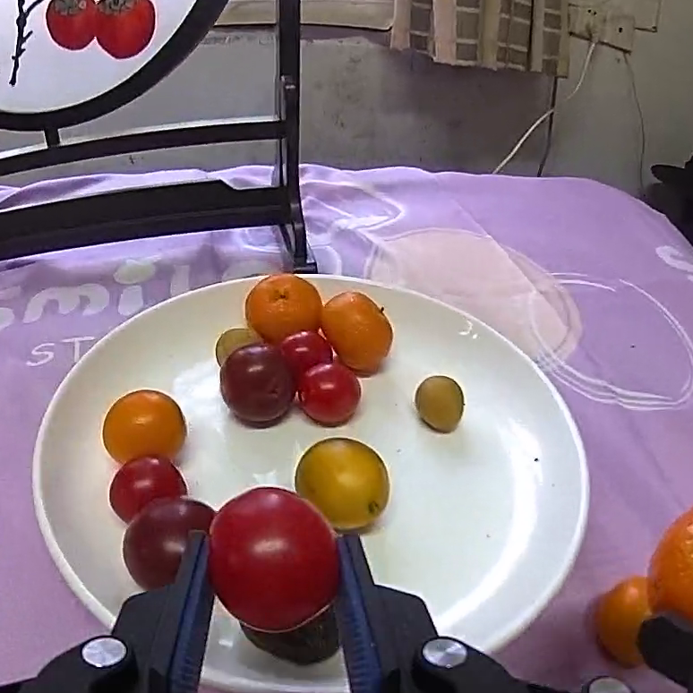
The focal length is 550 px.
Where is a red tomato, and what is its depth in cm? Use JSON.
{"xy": [273, 557], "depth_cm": 10.4}
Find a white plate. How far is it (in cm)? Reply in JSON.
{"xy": [504, 524], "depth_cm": 23.2}
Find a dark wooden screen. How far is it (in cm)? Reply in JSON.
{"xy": [65, 94], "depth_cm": 30.9}
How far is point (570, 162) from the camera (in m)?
0.982
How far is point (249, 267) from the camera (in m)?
0.395
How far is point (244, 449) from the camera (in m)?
0.272
